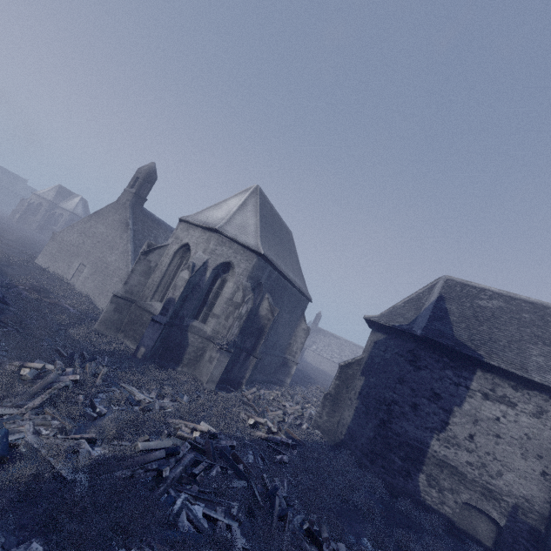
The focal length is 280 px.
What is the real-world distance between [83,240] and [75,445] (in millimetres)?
24029

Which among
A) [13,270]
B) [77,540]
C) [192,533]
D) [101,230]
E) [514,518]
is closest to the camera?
[77,540]

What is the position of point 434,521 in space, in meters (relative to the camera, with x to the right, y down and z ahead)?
(6.37, 9.86, 11.21)

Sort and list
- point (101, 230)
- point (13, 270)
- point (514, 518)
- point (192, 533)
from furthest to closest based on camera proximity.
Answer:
1. point (101, 230)
2. point (13, 270)
3. point (514, 518)
4. point (192, 533)

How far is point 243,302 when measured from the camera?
47.2 ft

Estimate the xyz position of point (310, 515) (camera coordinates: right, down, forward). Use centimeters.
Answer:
(94, 653, 760)

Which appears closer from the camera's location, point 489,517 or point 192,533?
point 192,533

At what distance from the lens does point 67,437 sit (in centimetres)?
628

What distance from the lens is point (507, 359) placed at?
39.8 feet

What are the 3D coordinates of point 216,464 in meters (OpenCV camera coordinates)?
(-1.61, 5.11, 7.56)

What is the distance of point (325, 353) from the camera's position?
66.5 m

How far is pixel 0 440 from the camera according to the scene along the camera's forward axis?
543 cm

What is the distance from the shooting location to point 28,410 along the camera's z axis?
6.49 metres

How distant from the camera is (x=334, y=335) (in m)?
72.5

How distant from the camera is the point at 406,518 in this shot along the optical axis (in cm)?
1083

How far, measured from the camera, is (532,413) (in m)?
11.4

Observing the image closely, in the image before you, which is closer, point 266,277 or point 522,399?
point 522,399

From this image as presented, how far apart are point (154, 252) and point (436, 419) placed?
1612 centimetres

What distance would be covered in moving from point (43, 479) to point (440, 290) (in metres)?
18.1

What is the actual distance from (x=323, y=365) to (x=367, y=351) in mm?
51841

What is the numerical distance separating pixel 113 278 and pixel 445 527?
23.9 meters

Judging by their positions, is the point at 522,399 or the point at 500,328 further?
the point at 500,328

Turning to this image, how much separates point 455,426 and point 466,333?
13.7 ft
